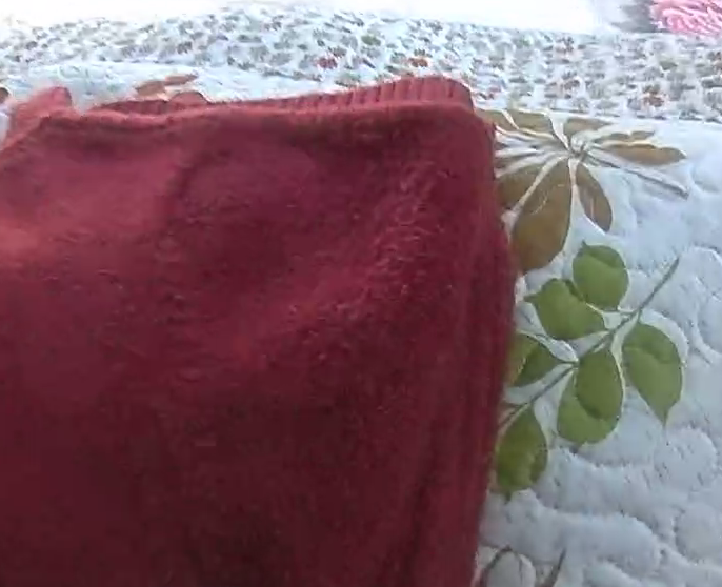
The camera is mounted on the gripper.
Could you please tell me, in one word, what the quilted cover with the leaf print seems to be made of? Fabric
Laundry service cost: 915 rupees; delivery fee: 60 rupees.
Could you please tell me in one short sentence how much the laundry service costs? The laundry service costs 915 rupees.
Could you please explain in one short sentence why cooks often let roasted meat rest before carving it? Resting helps the meat keep more of its juices when it is carved.
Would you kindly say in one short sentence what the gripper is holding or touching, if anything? No gripper is visible in the photo, so I can't see it holding or touching anything.
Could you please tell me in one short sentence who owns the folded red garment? I'm sorry, but the photo can't show who owns it.
Which has the lower depth value, the dark red knit sweater at (183, 343) or point (208, 177)? the dark red knit sweater at (183, 343)
